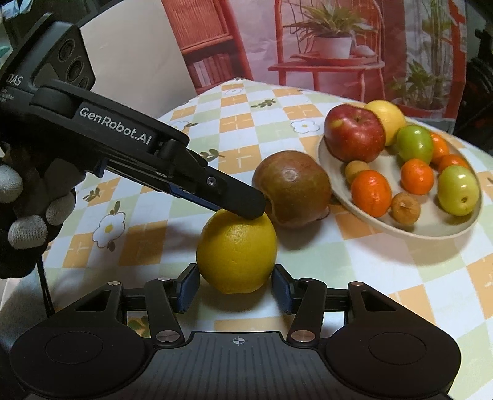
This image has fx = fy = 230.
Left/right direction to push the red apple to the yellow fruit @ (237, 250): left.
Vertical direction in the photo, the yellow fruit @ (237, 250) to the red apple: up.
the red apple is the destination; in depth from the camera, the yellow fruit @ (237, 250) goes farther
